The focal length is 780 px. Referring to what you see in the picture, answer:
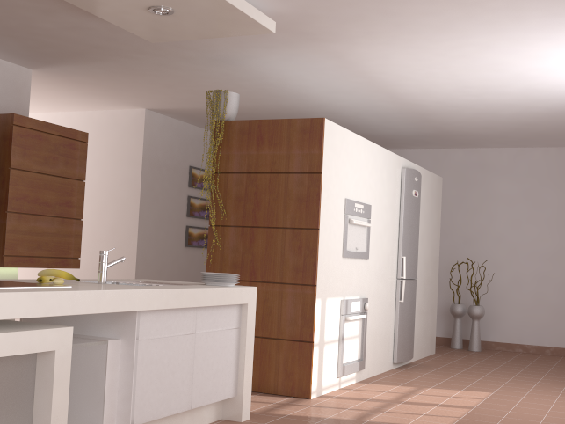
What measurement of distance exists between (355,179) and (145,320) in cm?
287

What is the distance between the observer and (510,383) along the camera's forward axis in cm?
671

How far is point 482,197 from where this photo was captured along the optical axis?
9735 mm

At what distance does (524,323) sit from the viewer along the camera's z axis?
370 inches

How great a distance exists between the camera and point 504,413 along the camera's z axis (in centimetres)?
532

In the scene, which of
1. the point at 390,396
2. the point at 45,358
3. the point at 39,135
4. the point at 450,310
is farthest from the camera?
the point at 450,310

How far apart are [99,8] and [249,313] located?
1.98 m

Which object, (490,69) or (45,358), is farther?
(490,69)

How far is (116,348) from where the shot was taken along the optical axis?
3705 mm

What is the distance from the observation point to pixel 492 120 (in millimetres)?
7975

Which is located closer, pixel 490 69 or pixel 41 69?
pixel 490 69

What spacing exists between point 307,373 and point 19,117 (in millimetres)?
3004

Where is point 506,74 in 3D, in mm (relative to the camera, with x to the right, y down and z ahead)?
(1743, -1069, 6059)

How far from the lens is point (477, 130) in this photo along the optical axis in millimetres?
8573

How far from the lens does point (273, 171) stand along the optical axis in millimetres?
5719

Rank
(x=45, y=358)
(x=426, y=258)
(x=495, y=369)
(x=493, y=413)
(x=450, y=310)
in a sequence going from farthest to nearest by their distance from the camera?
(x=450, y=310) > (x=426, y=258) > (x=495, y=369) > (x=493, y=413) > (x=45, y=358)

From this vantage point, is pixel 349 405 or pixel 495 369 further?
pixel 495 369

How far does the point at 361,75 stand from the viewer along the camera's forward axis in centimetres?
634

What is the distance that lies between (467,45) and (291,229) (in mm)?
1769

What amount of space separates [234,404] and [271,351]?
1.02 meters

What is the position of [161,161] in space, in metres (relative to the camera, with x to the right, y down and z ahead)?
(-1.34, -0.56, 8.62)

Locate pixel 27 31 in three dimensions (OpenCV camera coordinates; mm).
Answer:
(-1813, -1284, 5582)

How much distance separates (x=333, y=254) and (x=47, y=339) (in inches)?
118
